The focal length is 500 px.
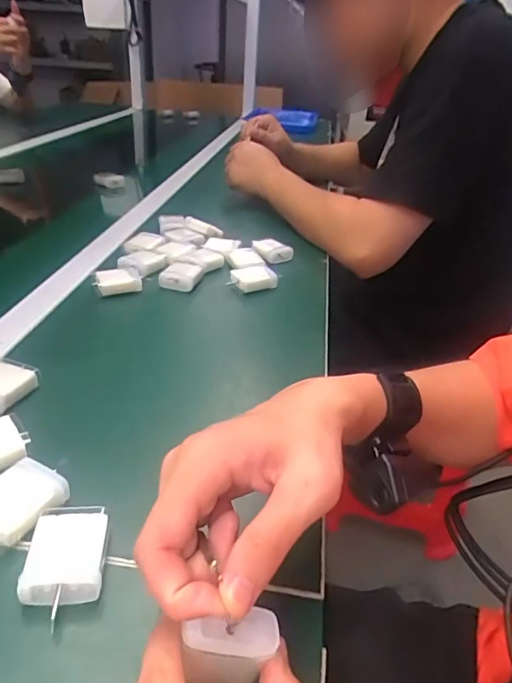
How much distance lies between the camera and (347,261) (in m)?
0.72

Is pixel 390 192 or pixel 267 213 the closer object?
pixel 390 192

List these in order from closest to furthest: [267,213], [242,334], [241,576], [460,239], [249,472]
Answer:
[241,576], [249,472], [242,334], [460,239], [267,213]

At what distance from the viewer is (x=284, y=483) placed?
0.739 feet

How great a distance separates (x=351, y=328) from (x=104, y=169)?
142.7 cm

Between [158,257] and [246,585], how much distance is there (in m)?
0.50

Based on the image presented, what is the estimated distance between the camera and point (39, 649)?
0.26 meters

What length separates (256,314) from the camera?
0.63m

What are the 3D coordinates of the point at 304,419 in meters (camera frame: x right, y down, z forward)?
(0.026, 0.041, 0.262)

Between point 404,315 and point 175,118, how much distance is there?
1.40 meters

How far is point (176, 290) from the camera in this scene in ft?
1.98

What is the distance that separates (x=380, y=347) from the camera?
2.760 feet

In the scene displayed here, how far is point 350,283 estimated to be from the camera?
0.77 m

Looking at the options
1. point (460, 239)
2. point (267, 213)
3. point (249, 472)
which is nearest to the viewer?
point (249, 472)

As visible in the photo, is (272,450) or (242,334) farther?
(242,334)

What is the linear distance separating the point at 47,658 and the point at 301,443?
0.17 meters

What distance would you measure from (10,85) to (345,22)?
1472mm

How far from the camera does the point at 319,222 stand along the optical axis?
78.1 centimetres

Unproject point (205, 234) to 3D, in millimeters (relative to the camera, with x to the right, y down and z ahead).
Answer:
(-73, -154, 719)

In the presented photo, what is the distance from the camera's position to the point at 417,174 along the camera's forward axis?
0.66 m

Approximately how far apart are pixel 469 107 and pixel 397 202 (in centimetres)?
14.8

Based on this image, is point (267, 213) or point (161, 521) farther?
point (267, 213)

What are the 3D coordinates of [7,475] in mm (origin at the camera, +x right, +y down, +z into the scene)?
(-159, 86, 317)
